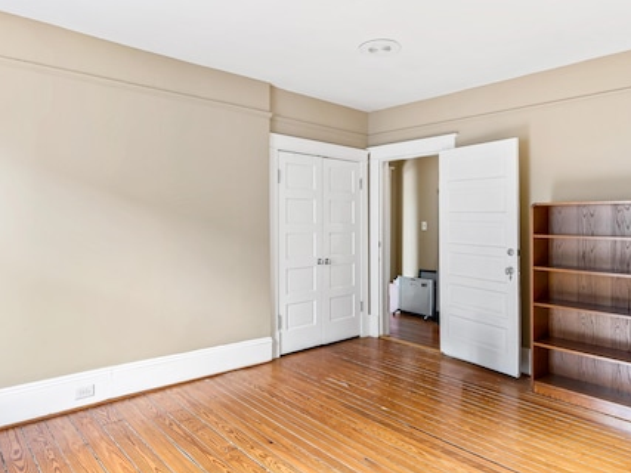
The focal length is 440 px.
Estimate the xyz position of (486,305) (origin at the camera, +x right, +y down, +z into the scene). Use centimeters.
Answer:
(155, 61, 397)

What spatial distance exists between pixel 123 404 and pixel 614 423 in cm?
339

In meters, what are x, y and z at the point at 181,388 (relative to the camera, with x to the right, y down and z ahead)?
(-1.07, 1.20, 3.56)

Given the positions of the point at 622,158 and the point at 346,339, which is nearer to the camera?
the point at 622,158

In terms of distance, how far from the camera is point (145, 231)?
11.2 ft

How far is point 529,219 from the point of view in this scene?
3.60 meters

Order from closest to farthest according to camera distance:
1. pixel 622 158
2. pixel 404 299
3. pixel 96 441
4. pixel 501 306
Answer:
1. pixel 96 441
2. pixel 622 158
3. pixel 501 306
4. pixel 404 299

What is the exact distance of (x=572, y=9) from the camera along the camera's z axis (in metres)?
2.60

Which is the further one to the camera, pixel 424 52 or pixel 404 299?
pixel 404 299

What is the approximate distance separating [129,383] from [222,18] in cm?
270

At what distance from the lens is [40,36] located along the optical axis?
9.47 ft

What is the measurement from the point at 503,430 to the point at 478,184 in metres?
2.07

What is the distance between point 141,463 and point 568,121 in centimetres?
389

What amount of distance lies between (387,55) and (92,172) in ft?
7.77

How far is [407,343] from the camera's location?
4.83 m

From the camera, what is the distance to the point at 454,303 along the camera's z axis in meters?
4.25

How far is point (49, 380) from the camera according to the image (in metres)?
3.02

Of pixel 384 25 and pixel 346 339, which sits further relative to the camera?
pixel 346 339

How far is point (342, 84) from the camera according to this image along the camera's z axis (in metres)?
4.10

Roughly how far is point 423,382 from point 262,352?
1.46 m

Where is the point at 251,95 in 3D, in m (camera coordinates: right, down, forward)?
(-0.58, -1.30, 3.97)

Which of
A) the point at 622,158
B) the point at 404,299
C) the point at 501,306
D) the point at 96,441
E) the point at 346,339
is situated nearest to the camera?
the point at 96,441

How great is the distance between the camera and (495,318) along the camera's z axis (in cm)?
391
